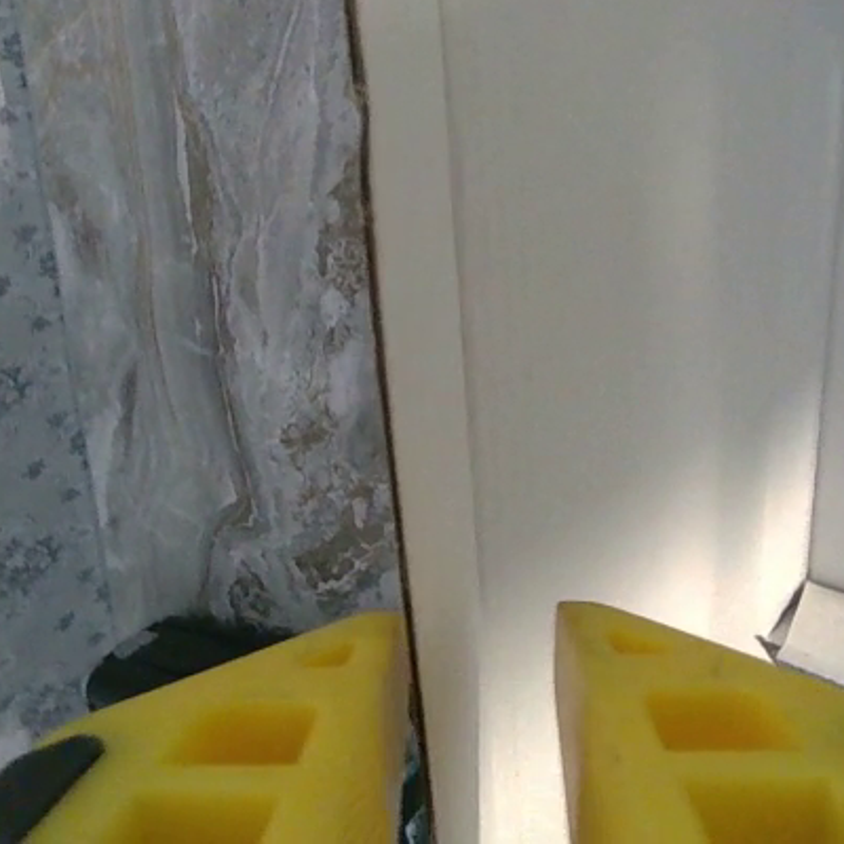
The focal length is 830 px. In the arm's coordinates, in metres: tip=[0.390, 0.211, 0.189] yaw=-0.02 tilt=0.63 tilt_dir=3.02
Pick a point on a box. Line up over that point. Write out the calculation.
Box: pixel (758, 180)
Going straight down, the gripper lands at: (842, 273)
Offset right in the picture ≈ -0.015 m
Offset up in the picture ≈ 0.030 m
Picture right, in the arm's axes = (cos(yaw), sin(yaw)) = (cos(-0.02), sin(-0.02)) = (1.000, -0.020)
Picture up, in the arm's axes = (-sin(yaw), cos(yaw)) = (0.020, 1.000)
Move = offset right × picture right + offset up × picture up = -0.015 × (1.000, -0.020) + 0.030 × (0.020, 1.000) = (-0.014, 0.030) m
Target = tip + move = (0.390, 0.211) + (-0.014, 0.030) = (0.376, 0.241) m
Length of the move = √((-0.014)² + 0.030²) = 0.033 m
Lined up to begin with (within 0.02 m)? 0.033 ≥ 0.02, so no
